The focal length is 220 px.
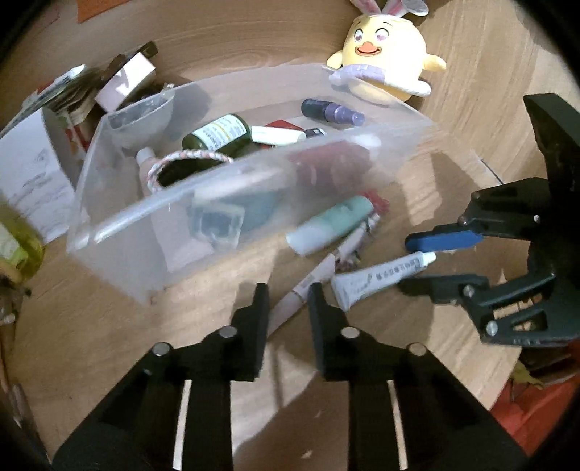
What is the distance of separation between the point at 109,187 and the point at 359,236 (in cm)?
18.2

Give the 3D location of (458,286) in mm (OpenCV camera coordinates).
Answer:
(100, 31, 102)

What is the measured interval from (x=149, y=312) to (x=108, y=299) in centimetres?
4.3

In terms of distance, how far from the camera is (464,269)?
5.94 inches

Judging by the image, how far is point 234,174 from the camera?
0.093m

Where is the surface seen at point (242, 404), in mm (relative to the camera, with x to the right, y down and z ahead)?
(-27, 96, 97)

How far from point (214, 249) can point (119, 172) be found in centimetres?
12.0

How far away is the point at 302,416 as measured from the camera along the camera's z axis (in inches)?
3.73

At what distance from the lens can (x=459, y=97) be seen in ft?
0.816

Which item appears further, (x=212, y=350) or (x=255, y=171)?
(x=255, y=171)

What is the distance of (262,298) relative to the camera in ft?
0.341

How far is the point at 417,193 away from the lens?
0.199m

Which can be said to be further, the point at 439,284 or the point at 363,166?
the point at 363,166

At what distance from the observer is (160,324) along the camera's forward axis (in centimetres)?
11.9

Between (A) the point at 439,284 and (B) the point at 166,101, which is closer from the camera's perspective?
(A) the point at 439,284

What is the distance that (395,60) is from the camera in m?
0.227

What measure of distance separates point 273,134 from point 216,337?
0.167 m
